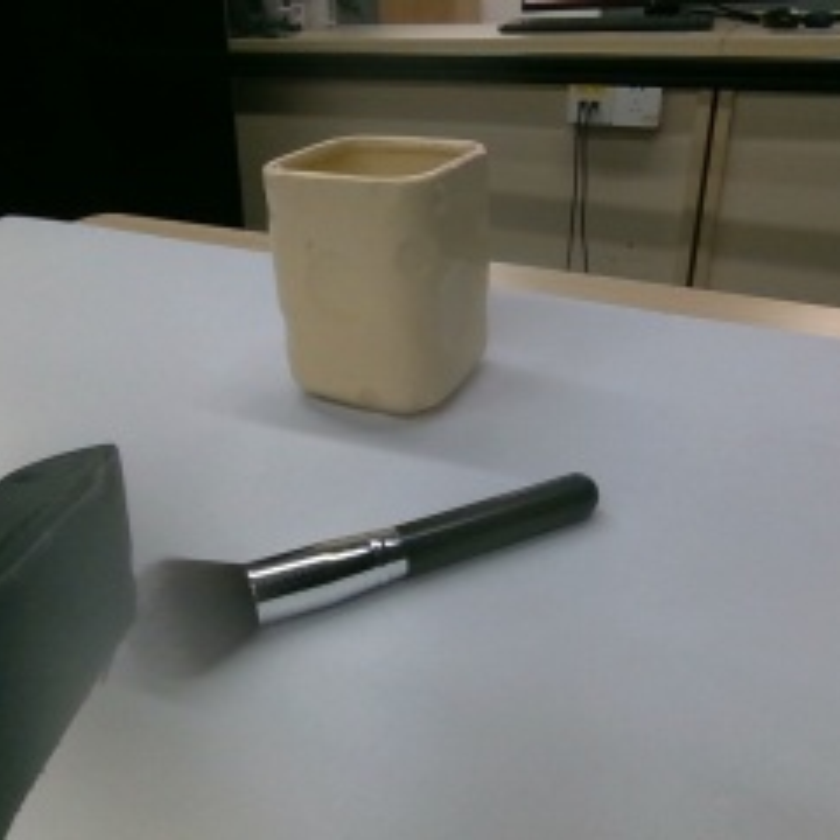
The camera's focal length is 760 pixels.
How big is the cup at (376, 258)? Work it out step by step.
Real size ≈ 13.2 cm
Edge pixels: (376, 138), (376, 407)
Apparent size = 407 - 138 = 269 px
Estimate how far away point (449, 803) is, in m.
0.188
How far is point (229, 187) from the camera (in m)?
1.452
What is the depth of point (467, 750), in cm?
20.1
